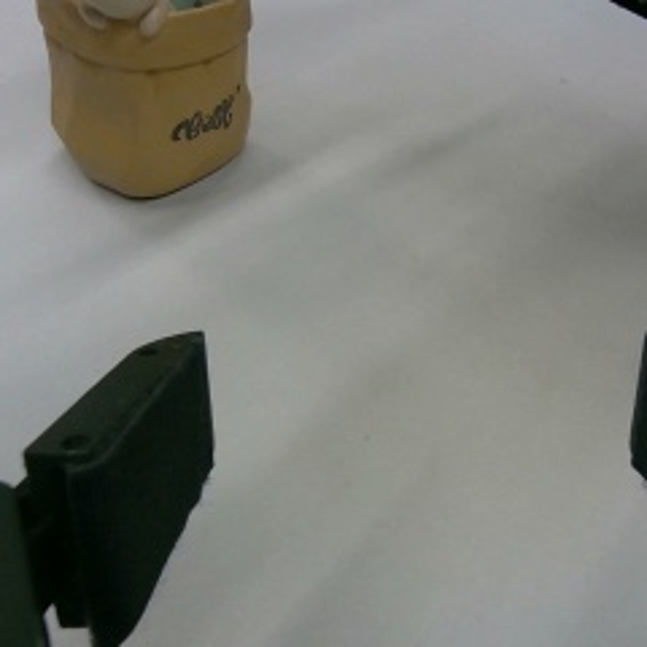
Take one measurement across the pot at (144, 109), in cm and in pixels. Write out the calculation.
Real size ≈ 7.8 cm
Opposite edges: (52, 99), (249, 99)
Size in the image = 249 − 52 = 197 px
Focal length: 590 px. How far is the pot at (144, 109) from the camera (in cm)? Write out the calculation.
Distance from the camera = focal length × real size / size in the image = 590 × 7.8 / 197 = 23.4 cm
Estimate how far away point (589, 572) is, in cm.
18.9
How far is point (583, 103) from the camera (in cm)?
37.6
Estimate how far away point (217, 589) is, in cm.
16.6
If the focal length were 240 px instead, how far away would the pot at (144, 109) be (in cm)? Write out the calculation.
Distance from the camera = focal length × real size / size in the image = 240 × 7.8 / 197 = 9.5 cm
